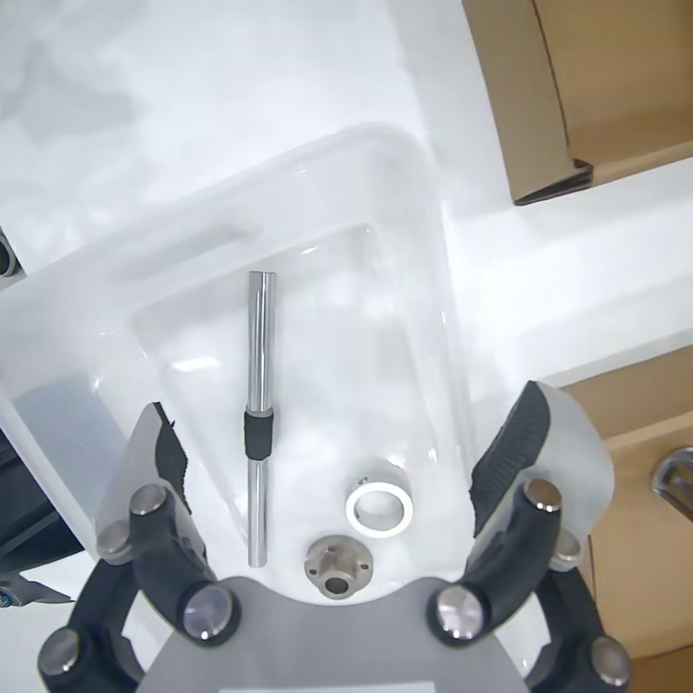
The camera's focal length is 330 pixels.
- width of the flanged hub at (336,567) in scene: 4.7 centimetres.
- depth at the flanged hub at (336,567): 25.5 centimetres.
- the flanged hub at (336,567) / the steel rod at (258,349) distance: 17.6 centimetres.
